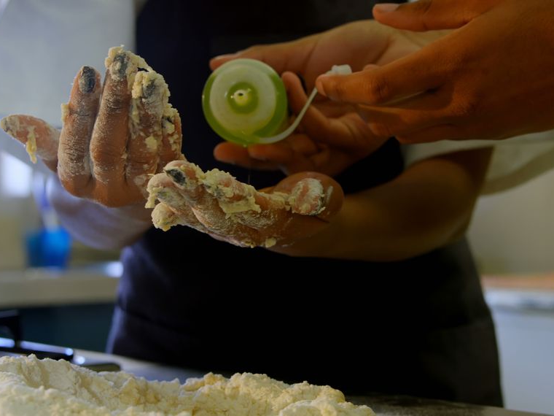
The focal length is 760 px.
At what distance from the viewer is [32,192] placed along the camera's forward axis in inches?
92.1

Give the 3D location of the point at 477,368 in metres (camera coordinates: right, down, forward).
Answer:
(0.26, 0.20, 0.98)

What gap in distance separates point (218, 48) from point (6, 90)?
0.27 m

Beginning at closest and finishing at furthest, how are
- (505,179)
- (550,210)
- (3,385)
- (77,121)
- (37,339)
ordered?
(3,385), (77,121), (505,179), (37,339), (550,210)

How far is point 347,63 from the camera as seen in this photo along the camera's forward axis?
0.84 m

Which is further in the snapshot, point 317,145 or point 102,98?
point 317,145

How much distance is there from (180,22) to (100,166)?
0.46 metres

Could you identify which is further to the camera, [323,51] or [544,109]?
[323,51]

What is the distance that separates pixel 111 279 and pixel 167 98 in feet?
4.52

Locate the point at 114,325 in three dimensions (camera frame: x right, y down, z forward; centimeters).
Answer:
(-23, 16, 107)

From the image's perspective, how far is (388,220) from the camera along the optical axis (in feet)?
2.85

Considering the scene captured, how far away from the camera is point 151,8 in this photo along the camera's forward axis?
3.26ft

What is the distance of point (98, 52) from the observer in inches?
31.5

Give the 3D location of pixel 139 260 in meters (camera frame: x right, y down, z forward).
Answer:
(-0.18, 0.07, 1.02)

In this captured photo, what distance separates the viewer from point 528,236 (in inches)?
101

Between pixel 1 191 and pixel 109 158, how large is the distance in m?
1.98

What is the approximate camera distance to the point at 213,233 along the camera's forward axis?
24.0 inches

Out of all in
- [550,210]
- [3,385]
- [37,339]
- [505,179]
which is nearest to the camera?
[3,385]

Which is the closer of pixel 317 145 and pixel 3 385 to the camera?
pixel 3 385

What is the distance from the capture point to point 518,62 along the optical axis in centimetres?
62

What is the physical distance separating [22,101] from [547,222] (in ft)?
6.69

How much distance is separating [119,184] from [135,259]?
430mm

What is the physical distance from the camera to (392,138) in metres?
1.00
